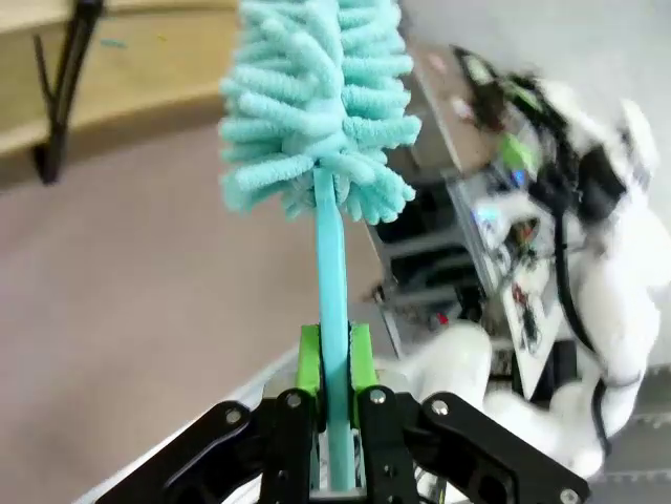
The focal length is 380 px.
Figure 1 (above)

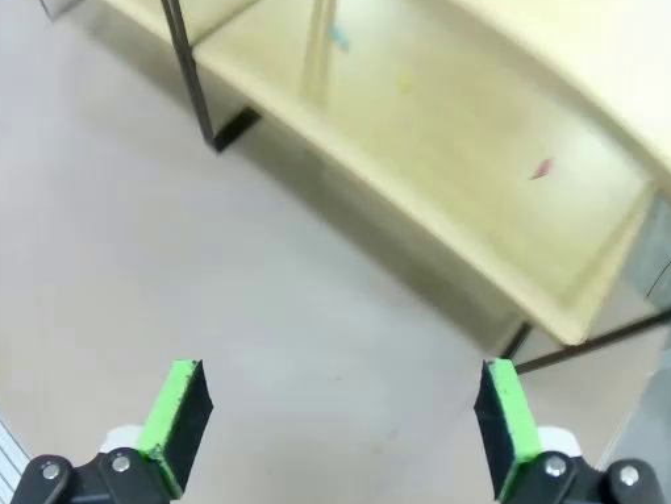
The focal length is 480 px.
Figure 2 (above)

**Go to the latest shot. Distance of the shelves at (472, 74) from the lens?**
Its depth is about 39.3cm.

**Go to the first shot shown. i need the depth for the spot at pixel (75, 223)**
About 43.7cm.

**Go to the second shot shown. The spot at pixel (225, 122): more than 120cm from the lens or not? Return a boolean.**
False

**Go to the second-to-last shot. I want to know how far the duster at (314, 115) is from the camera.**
12.7cm or so.

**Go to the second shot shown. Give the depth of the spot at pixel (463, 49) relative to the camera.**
Its depth is about 40.3cm.

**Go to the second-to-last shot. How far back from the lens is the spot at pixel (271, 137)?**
It's 13.5cm away.

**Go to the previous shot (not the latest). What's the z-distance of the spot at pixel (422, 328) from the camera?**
That's 246.7cm.

